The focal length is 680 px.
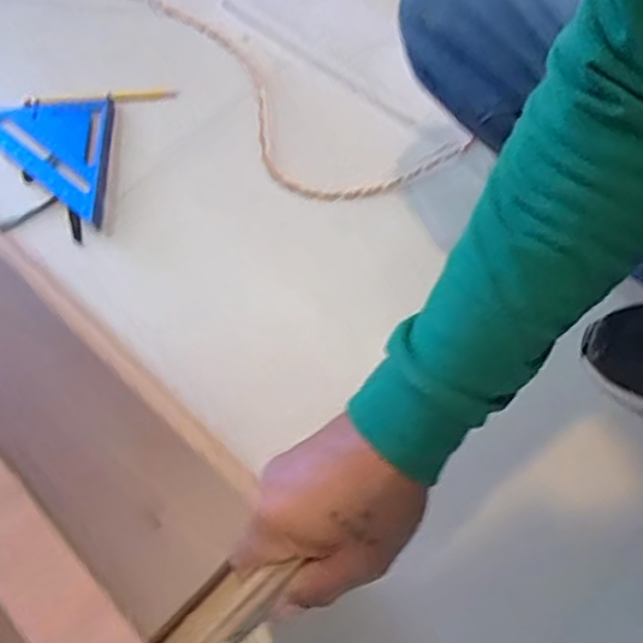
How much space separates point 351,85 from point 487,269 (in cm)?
51.7

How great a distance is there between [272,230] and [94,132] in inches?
8.88

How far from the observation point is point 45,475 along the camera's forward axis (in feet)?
1.667

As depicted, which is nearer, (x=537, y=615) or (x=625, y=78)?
(x=625, y=78)

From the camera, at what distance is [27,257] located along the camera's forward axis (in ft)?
2.165

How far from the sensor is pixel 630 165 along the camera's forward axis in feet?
0.995

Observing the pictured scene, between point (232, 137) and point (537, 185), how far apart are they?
1.703 feet

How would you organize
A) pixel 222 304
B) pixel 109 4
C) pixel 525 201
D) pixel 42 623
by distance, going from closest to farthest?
pixel 525 201 → pixel 42 623 → pixel 222 304 → pixel 109 4

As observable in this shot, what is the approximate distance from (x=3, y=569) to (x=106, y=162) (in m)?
0.445

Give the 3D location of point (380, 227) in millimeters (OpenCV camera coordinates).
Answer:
(64, -102, 750)

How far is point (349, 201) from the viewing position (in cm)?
74.0

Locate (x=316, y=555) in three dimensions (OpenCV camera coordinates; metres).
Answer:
(-0.003, 0.124, 0.351)

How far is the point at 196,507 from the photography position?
1.730 feet

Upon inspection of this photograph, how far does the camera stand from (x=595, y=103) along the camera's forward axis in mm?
299

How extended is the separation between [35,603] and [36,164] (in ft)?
1.561

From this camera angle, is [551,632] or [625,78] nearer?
[625,78]

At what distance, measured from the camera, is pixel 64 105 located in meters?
0.776

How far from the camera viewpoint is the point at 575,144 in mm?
307

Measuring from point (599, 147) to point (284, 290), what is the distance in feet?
1.492

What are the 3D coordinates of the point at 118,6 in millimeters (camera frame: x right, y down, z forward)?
(-256, -395, 863)

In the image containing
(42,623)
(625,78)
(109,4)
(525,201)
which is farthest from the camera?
(109,4)

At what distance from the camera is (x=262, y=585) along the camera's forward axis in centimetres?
35.7

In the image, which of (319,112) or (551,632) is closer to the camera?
(551,632)
